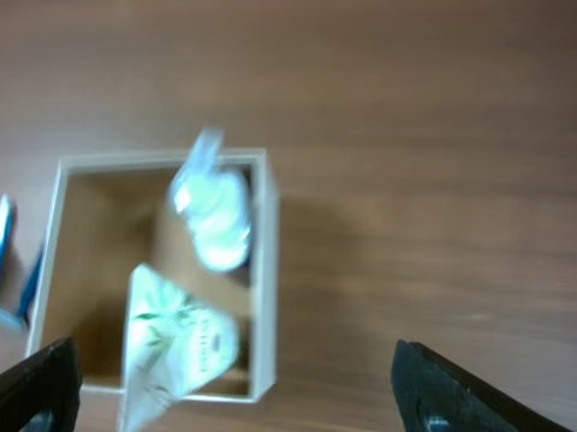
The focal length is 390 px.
> How far away does the spot at 477,202 sit from the point where this was shot? Tell me briefly.
Maybe 39.1 cm.
> How far back from the lens is the spot at 64,372? Answer in a sentence.
The camera is 8.0 cm from the spot at 64,372.
> For the spot at 348,24 and the spot at 204,191, which is farther from the camera? Tell me briefly.
The spot at 348,24, I'd say.
